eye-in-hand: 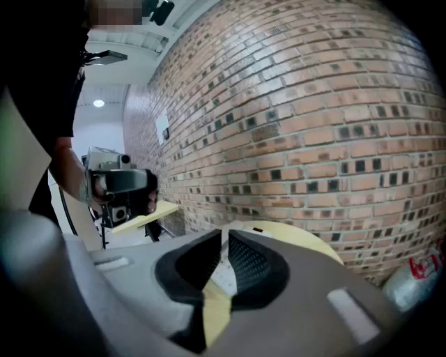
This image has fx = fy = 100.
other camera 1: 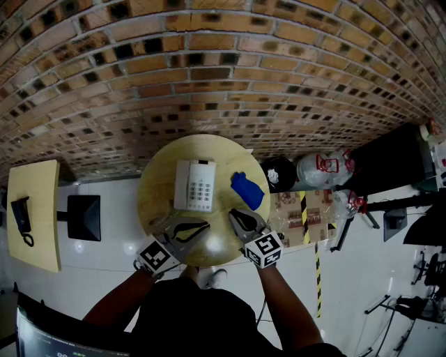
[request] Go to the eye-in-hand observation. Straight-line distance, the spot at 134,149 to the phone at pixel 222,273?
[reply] 3020mm
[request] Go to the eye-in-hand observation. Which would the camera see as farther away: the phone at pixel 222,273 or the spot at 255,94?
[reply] the spot at 255,94
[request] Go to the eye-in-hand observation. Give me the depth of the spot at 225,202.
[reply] 633mm
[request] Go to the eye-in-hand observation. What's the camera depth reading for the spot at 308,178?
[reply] 339mm
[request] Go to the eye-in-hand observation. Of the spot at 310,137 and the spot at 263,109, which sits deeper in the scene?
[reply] the spot at 263,109
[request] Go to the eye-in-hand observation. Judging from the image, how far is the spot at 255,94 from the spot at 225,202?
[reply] 583mm
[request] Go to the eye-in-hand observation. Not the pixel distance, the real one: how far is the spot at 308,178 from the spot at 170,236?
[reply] 2096mm
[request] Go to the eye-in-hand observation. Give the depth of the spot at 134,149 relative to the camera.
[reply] 2086mm
